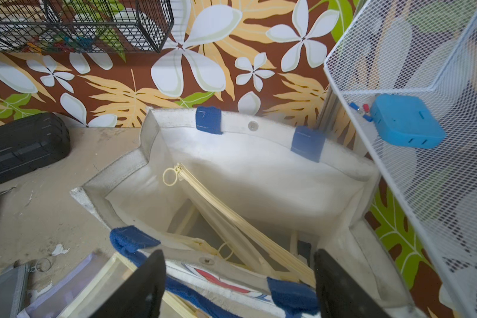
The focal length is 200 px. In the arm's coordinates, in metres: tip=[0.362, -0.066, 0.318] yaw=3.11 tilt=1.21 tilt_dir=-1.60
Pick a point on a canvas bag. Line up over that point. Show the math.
Canvas bag: at (288, 178)
Going straight down, the gripper lands at: (241, 291)
Offset right in the picture ≈ 0.069 m
Offset up in the picture ≈ 0.141 m
Picture right, in the arm's axes = (cos(yaw), sin(yaw)) = (cos(3.11), sin(3.11)) = (-1.000, 0.032)
Picture up, in the arm's axes = (-sin(yaw), cos(yaw)) = (-0.032, -1.000)
Move = offset right × picture right + offset up × picture up = 0.069 × (-1.000, 0.032) + 0.141 × (-0.032, -1.000) = (-0.074, -0.139) m
Target = tip + move = (0.362, -0.066) + (-0.074, -0.139) = (0.288, -0.205) m
Distance to move = √((-0.074)² + (-0.139)²) = 0.157 m
Lined up before the move (within 0.02 m)? 0.157 ≥ 0.02, so no
